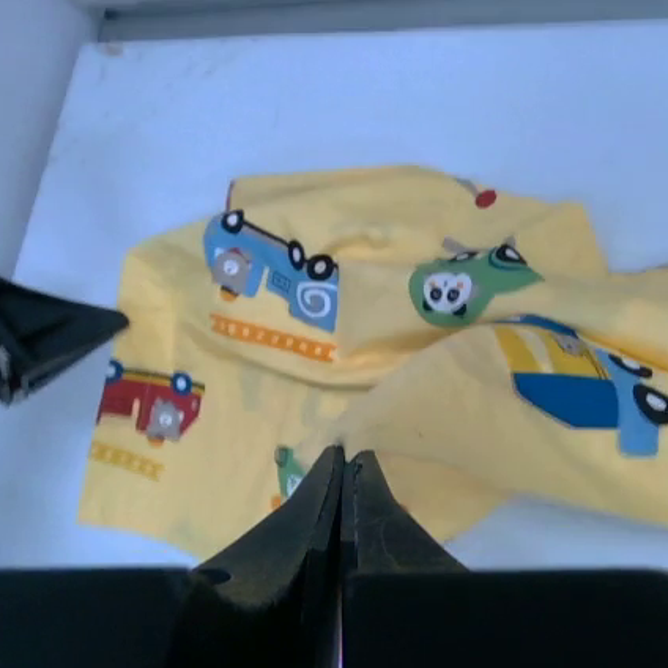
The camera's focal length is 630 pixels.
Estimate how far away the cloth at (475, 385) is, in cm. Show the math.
Real span ≈ 19.7 cm
Endpoints: (469, 182), (480, 517)
Apparent span = √((480 − 469)² + (517 − 182)²) = 335 px
Depth = focal length × real span ÷ apparent span = 630 × 19.7 ÷ 335 = 37.0 cm
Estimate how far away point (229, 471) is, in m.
0.432
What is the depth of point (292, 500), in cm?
10.8
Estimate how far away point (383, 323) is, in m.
0.363
